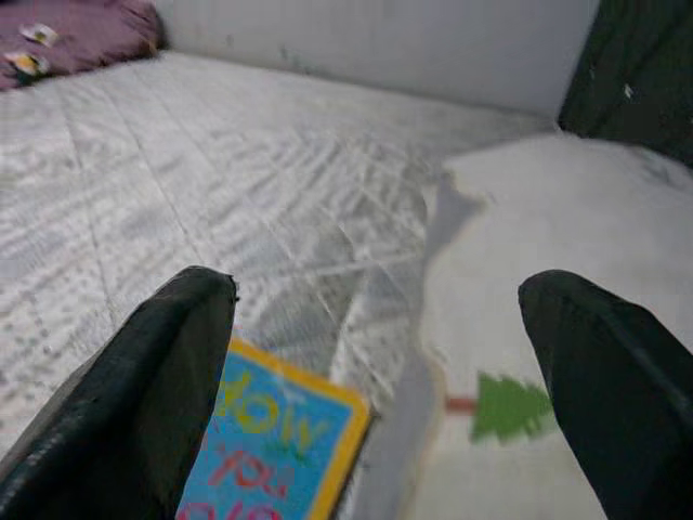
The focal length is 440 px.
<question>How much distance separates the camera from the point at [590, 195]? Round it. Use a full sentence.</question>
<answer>The camera sees the point at [590, 195] at a depth of 0.34 m.</answer>
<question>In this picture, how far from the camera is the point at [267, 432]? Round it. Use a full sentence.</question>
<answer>In this image, the depth of the point at [267, 432] is roughly 0.33 m.</answer>
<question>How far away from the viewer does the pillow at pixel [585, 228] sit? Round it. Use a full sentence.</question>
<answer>The pillow at pixel [585, 228] appears at a camera distance of 0.31 m.</answer>
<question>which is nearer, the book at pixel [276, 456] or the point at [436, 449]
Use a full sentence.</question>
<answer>Of the point at [436, 449] and the book at pixel [276, 456], the one nearer the lens is the point at [436, 449].</answer>
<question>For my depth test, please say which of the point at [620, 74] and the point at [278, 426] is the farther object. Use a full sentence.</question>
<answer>When the point at [620, 74] and the point at [278, 426] are compared by camera distance, the farther is the point at [620, 74].</answer>
